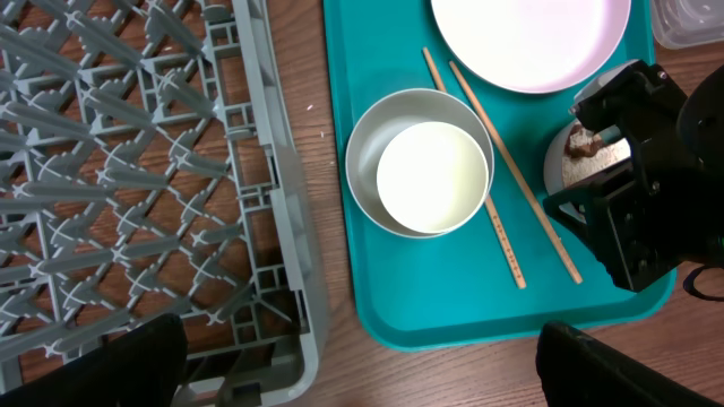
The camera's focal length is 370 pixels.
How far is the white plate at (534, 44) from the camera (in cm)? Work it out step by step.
Physical size ≈ 15.4 cm
Edges: (449, 46), (615, 46)
Size in pixels = 615 - 449 = 166 px
Depth = focal length · physical size / size in pixels = 370 · 15.4 / 166 = 34.3 cm
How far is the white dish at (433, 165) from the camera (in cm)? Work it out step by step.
Physical size ≈ 7.5 cm
Edges: (432, 122), (432, 233)
Size in pixels = 233 - 122 = 111 px
Depth = focal length · physical size / size in pixels = 370 · 7.5 / 111 = 25.0 cm
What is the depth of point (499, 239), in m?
0.34
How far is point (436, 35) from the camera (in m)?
0.34
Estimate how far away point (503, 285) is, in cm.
34.5
